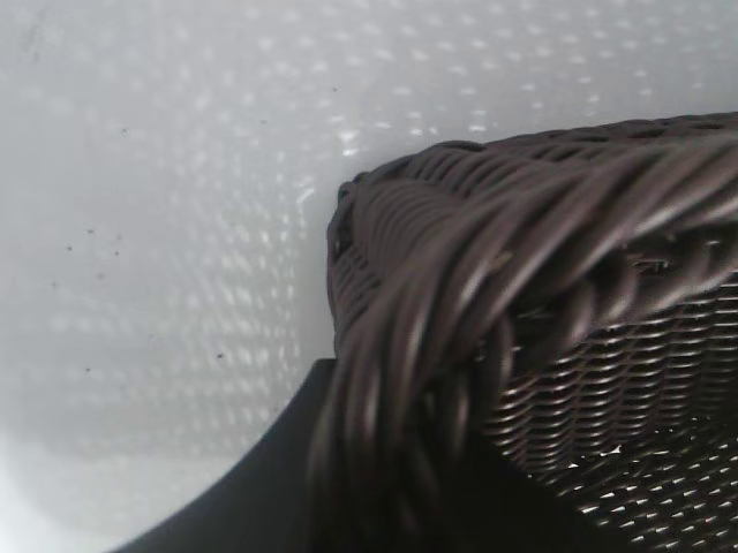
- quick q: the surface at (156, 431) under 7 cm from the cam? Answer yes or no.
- No
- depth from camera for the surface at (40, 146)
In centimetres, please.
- 13.1 cm from the camera.
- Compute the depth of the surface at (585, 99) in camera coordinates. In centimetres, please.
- I'd estimate 17.6 cm.
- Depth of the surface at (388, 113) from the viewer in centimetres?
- Close to 15.7 cm.
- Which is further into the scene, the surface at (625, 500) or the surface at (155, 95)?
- It's the surface at (625, 500).
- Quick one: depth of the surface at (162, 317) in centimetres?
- Approximately 15.9 cm.
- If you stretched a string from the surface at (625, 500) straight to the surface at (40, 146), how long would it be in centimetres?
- About 22.4 cm.
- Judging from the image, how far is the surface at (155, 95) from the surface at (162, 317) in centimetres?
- Approximately 5.8 cm.
